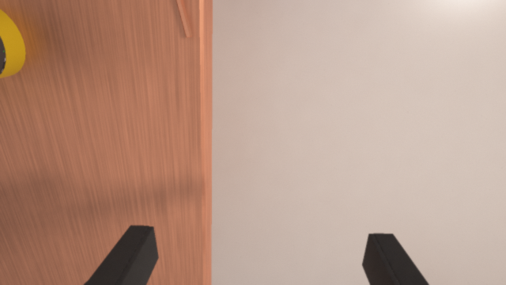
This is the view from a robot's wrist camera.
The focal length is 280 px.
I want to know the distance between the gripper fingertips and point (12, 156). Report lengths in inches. 8.8in
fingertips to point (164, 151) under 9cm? No
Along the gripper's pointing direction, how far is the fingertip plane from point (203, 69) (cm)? 8.6cm
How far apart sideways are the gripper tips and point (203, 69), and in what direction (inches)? Left 1.5in
